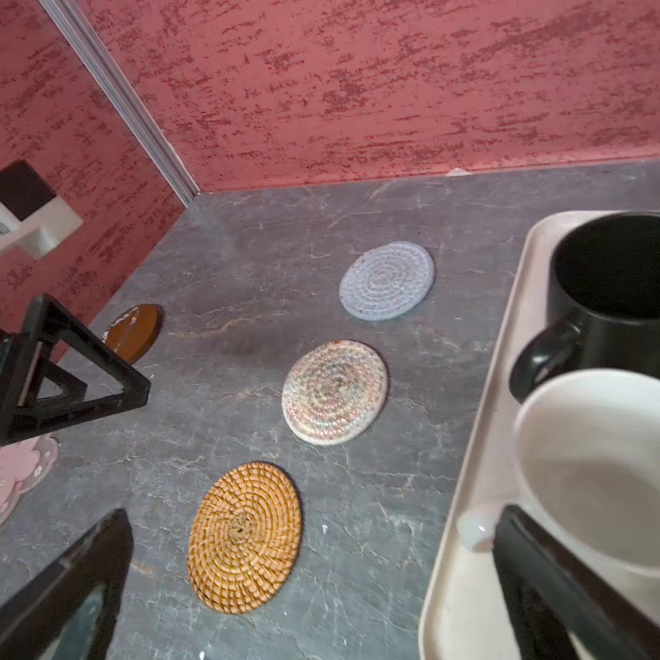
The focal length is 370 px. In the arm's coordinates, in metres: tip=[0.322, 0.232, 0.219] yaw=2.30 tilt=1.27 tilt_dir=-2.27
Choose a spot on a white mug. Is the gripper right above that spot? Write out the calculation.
White mug: pixel (632, 468)
Going straight down, the gripper lands at: (439, 630)
Gap right in the image ≈ 0.128 m
Gap up in the image ≈ 0.059 m
Image right, in the arm's axes = (cos(yaw), sin(yaw)) = (cos(2.30), sin(2.30)) = (-0.666, 0.746)
Image up, in the arm's axes = (-sin(yaw), cos(yaw)) = (-0.746, -0.666)
Move = gap right × image right + gap up × image up = 0.128 × (-0.666, 0.746) + 0.059 × (-0.746, -0.666) = (-0.129, 0.056) m
Target = tip + move = (0.322, 0.232) + (-0.129, 0.056) = (0.193, 0.288) m
Distance to move = √((-0.129)² + 0.056²) = 0.141 m
Lined up (within 0.02 m)? 0.141 ≥ 0.02, so no
